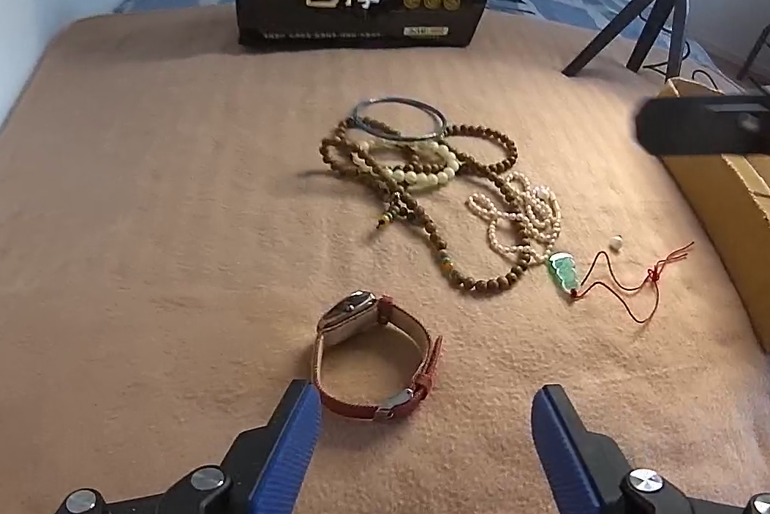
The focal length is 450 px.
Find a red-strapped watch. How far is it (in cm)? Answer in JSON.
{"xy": [360, 308], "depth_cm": 20.9}
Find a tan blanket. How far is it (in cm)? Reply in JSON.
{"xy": [148, 246], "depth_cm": 22.8}
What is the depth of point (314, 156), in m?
0.290
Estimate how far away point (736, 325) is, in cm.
26.8
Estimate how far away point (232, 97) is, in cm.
31.5
